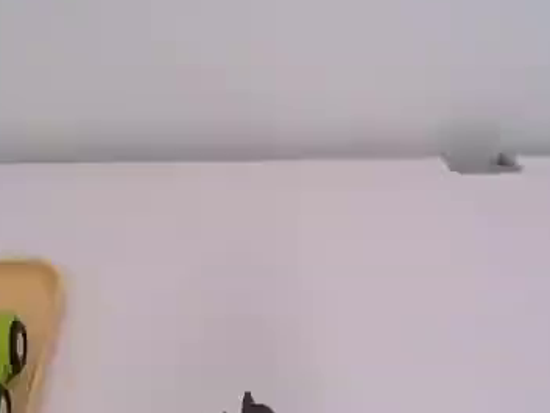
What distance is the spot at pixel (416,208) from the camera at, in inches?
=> 20.2 in
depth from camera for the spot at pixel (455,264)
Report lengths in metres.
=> 0.447 m
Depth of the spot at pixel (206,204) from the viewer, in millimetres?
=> 502 mm
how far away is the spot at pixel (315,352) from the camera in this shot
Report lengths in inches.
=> 14.4 in
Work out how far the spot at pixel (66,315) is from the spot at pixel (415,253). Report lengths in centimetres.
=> 25.1 cm
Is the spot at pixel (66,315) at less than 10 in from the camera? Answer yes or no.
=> no
